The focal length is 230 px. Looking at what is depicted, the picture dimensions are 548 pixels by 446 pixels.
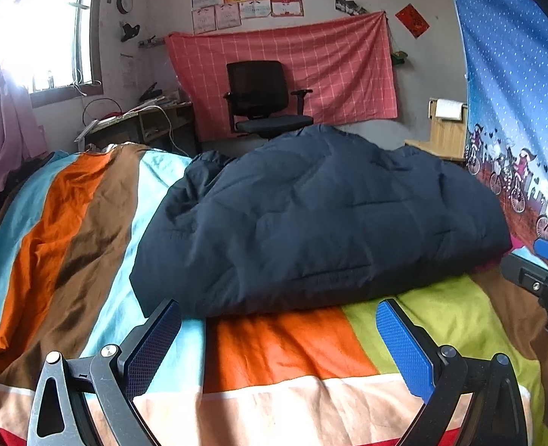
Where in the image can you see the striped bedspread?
(275, 350)

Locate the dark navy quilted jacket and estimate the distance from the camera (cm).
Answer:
[321, 225], 22.1 cm

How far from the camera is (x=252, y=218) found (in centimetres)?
24.3

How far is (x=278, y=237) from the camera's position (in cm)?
22.6

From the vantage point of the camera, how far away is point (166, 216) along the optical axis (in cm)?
26.6

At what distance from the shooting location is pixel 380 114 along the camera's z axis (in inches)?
73.04

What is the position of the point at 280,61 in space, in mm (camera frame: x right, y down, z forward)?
(48, -1323, 1570)

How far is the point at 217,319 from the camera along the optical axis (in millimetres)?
270

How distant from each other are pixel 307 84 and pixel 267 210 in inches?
73.59

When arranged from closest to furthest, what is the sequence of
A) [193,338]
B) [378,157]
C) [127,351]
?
[127,351] < [193,338] < [378,157]

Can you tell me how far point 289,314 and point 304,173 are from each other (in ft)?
0.551

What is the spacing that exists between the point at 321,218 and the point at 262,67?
1768 millimetres

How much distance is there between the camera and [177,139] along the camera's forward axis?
1865 millimetres

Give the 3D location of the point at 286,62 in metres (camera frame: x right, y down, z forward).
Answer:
(0.097, -1.321, 1.577)

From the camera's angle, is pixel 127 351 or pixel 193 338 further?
pixel 193 338

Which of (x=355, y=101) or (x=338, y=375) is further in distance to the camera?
(x=355, y=101)

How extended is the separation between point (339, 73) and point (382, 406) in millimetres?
2150

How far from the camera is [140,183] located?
0.509 meters

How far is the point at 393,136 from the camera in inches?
76.93
